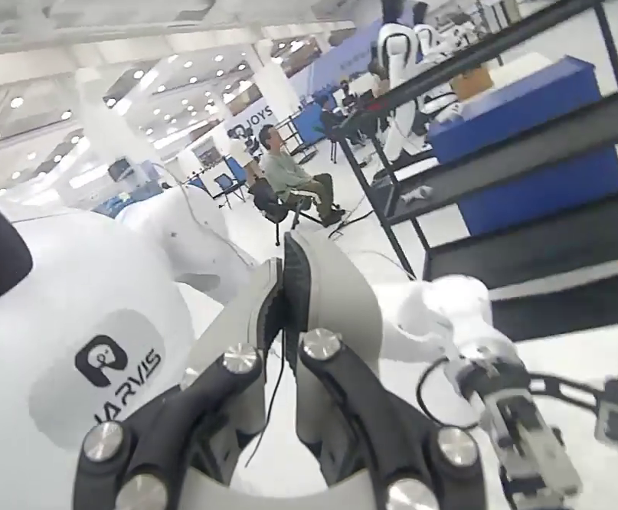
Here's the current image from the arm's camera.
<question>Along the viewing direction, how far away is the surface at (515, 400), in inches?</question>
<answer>Roughly 13.3 inches from the viewpoint.</answer>
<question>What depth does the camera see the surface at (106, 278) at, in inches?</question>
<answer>It's about 11.0 inches away.</answer>
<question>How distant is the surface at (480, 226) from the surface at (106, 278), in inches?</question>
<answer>I'd say 64.2 inches.</answer>
